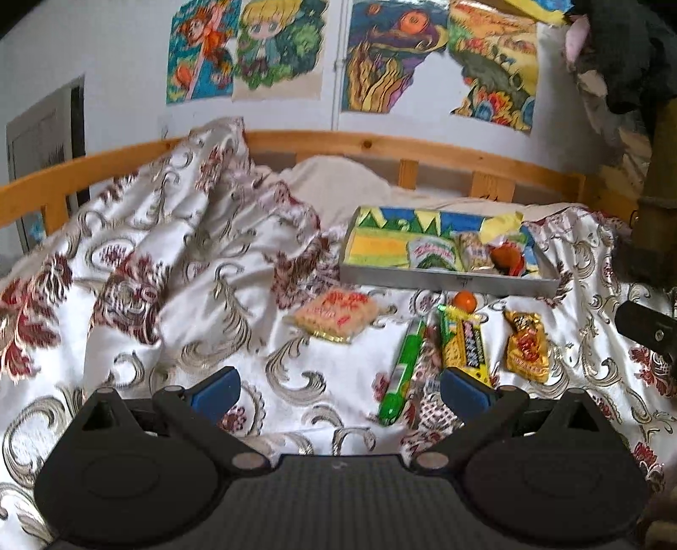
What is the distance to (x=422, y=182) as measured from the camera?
2.436 ft

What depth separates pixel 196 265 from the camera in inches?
17.29

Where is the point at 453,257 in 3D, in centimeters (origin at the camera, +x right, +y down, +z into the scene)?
(19.3, -6.2, 51.4)

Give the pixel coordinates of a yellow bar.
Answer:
(463,350)

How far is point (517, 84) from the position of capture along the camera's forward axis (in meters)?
0.60

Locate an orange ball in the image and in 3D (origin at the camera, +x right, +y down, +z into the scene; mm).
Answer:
(465, 300), at (168, 8, 402)

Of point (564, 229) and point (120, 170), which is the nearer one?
point (120, 170)

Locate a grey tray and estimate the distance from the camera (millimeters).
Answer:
(449,281), 437 millimeters

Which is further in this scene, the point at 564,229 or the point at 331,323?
the point at 564,229

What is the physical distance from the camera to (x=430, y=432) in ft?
0.79

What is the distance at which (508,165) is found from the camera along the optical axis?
665 millimetres

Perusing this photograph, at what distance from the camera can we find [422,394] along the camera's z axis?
0.27 m

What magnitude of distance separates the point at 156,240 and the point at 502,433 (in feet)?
1.35

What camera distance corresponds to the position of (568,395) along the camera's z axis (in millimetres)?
77

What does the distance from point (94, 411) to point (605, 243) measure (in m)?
0.69

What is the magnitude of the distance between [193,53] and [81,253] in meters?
0.79

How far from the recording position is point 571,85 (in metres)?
0.55

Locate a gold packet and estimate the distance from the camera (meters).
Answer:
(526, 347), 0.318 meters

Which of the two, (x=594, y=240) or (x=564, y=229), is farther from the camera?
(x=564, y=229)

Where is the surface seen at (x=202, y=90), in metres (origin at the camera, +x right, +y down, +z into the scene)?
(-0.413, -0.606, 0.720)

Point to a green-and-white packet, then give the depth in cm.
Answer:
(434, 254), 48.6 cm

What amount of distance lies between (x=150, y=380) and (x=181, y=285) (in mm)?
155

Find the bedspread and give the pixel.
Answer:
[178, 271]
